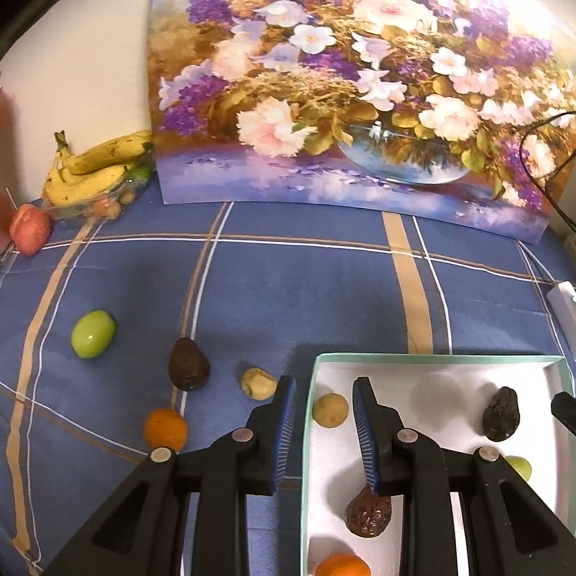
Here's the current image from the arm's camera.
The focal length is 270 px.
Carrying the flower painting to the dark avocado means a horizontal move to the left in the frame.
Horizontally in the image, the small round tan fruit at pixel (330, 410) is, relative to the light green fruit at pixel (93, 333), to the right.
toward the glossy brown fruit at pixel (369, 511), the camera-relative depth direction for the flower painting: closer
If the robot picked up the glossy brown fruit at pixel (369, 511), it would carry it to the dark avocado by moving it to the left in the frame.
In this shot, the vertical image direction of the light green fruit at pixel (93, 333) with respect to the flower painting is down.
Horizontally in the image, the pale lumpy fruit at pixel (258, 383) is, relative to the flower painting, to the left.
